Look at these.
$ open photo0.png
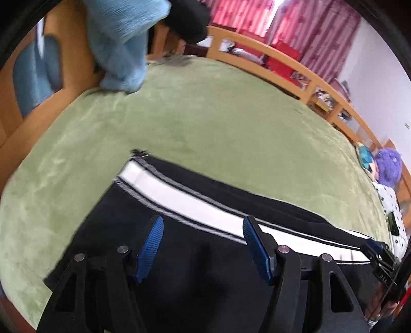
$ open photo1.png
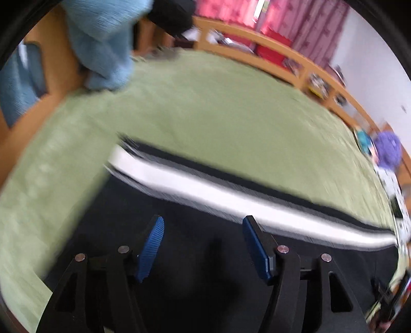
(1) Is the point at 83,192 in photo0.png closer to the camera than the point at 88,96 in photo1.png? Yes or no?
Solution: yes
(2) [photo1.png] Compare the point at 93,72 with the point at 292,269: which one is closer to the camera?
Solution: the point at 292,269
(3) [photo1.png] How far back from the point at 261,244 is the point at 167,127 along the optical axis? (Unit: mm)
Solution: 204 millimetres
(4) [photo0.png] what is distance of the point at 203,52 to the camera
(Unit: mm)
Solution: 1228 millimetres
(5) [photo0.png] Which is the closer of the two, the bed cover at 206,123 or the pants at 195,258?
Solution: the pants
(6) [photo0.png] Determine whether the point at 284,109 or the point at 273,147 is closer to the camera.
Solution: the point at 273,147
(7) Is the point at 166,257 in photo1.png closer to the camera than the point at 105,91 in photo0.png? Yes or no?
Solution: yes
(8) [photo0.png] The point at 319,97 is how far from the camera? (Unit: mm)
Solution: 1227 millimetres
